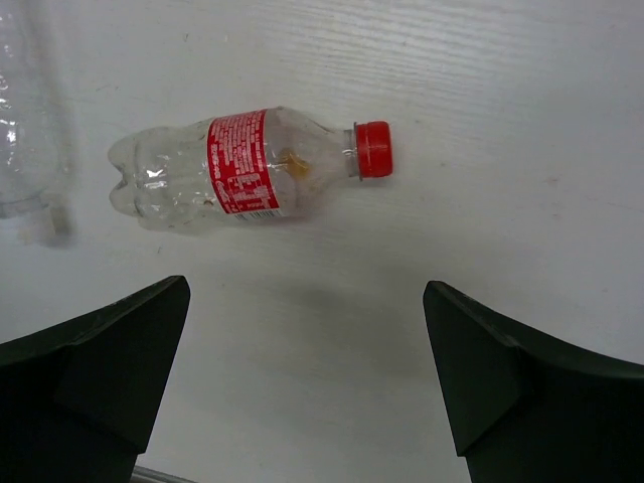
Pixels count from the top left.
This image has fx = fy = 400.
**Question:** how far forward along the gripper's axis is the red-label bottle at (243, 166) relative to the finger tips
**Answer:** Around 3.1 in to go.

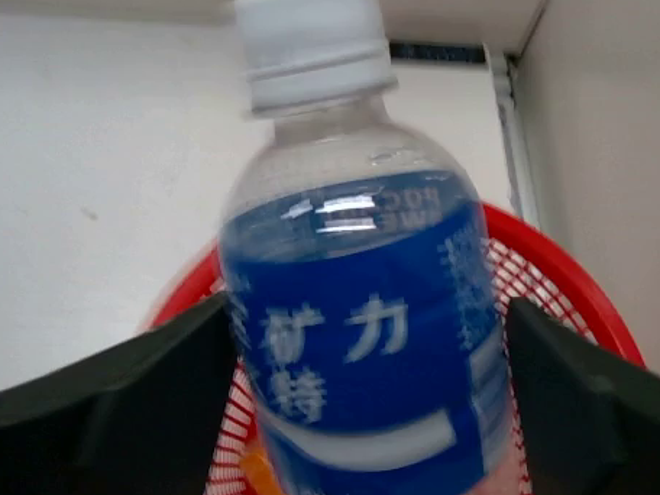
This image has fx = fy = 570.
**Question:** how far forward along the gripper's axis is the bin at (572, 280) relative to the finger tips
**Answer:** Around 3.9 in to go.

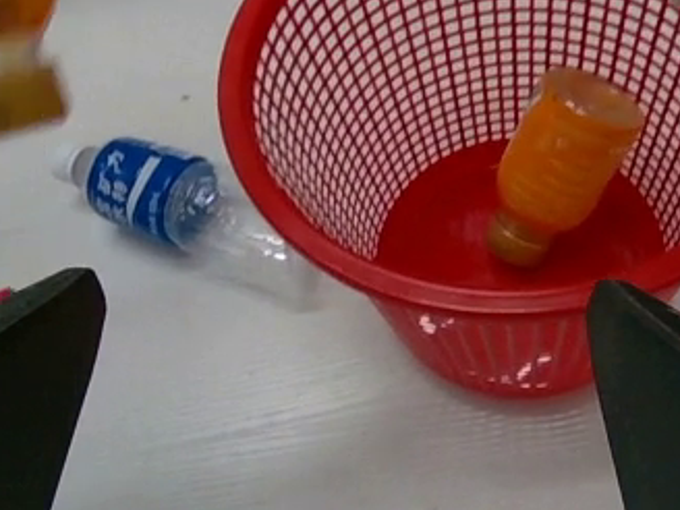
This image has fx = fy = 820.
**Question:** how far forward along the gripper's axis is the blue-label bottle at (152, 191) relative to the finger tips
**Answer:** Around 10.4 in to go.

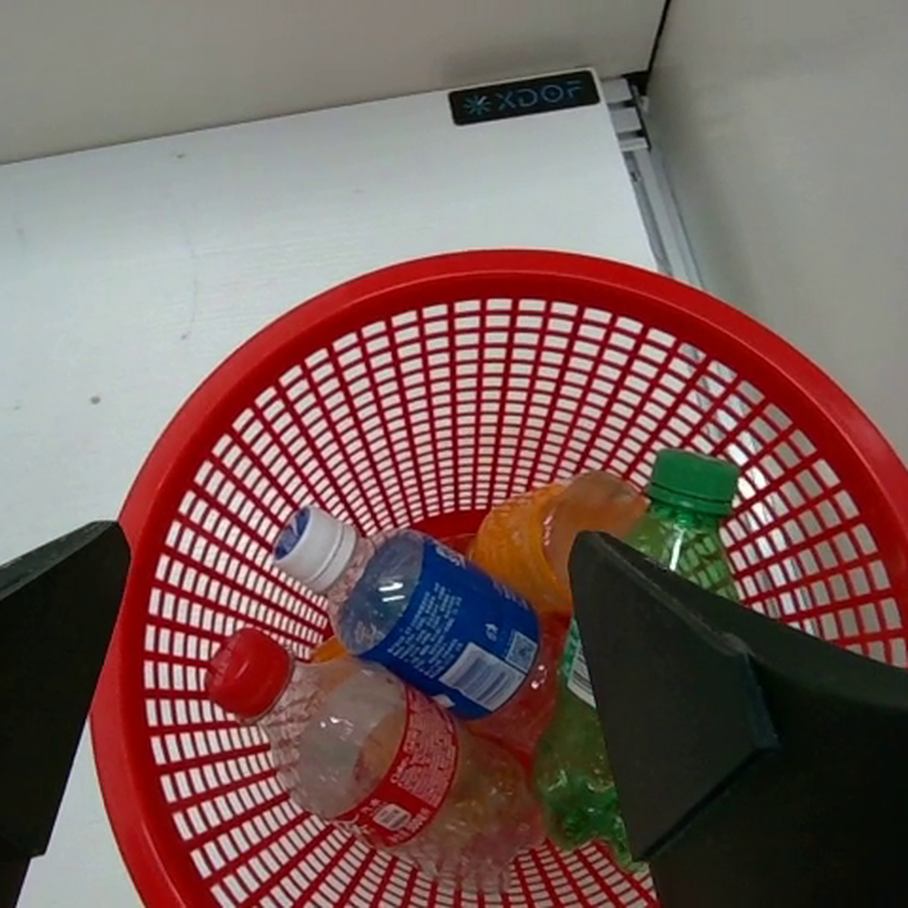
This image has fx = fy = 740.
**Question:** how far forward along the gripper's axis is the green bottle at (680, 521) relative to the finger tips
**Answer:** Around 2.6 in to go.

